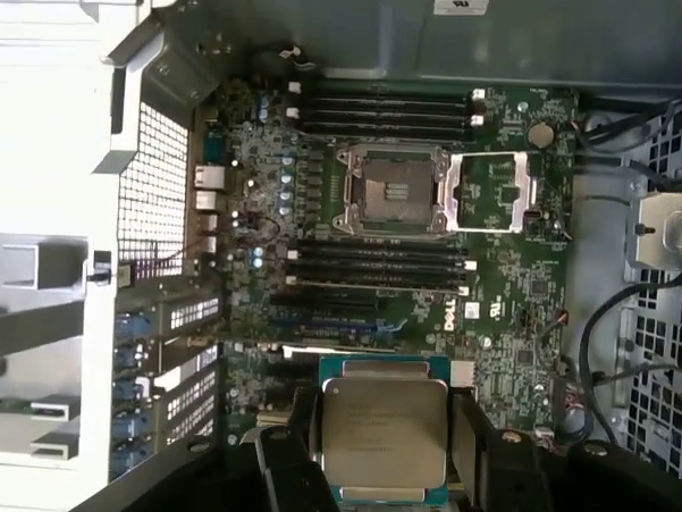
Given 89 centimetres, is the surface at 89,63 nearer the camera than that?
Yes
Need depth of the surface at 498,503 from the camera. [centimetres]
Roughly 8.1 centimetres
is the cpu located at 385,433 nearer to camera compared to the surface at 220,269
Yes
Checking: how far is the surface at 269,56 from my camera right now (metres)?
Roughly 0.343 metres
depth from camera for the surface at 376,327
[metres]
Roughly 0.376 metres
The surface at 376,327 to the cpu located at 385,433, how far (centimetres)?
Roughly 22.4 centimetres
